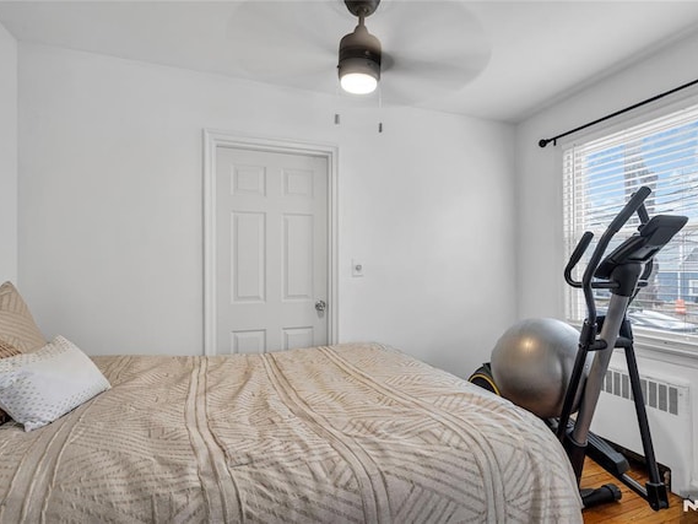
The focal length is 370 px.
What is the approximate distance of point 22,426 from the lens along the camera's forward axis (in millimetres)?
1322

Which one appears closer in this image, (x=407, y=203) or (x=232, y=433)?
(x=232, y=433)

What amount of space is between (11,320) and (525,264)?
11.3 ft

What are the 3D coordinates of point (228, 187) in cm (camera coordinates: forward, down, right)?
(264, -52, -84)

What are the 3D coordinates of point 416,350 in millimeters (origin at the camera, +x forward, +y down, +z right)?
(3034, 726, 559)

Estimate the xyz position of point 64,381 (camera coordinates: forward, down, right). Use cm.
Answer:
(145, 45, -107)

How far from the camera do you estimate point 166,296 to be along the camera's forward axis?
246cm

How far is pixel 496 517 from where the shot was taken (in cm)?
113

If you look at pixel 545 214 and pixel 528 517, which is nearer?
pixel 528 517

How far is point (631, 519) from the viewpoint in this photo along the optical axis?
177 centimetres

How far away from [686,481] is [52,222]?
3856mm

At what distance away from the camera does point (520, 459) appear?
1214mm

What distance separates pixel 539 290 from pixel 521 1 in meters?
2.16

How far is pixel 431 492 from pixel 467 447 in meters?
0.19

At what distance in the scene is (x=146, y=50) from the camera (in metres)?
2.30

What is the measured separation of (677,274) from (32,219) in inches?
148

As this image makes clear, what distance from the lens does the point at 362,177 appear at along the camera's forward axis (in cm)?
289

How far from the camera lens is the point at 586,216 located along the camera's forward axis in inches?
106

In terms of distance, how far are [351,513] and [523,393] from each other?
119cm

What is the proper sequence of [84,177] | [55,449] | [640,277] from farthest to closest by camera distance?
1. [84,177]
2. [640,277]
3. [55,449]

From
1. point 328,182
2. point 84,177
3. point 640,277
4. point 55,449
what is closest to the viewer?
point 55,449

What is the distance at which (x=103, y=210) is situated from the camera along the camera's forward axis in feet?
7.71
